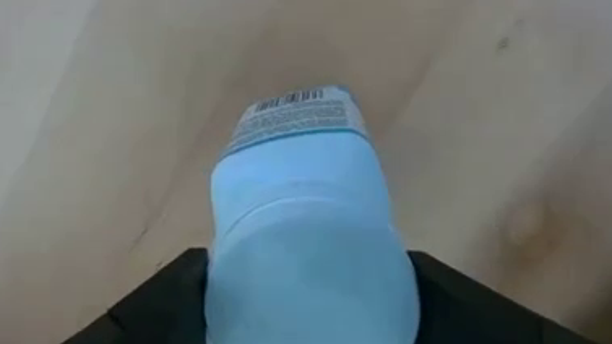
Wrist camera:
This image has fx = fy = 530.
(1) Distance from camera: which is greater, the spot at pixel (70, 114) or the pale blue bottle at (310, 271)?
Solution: the spot at pixel (70, 114)
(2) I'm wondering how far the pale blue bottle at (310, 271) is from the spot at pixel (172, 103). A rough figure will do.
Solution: 10cm
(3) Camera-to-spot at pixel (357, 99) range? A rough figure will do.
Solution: 17cm
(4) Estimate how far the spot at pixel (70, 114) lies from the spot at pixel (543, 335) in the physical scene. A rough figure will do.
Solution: 15cm
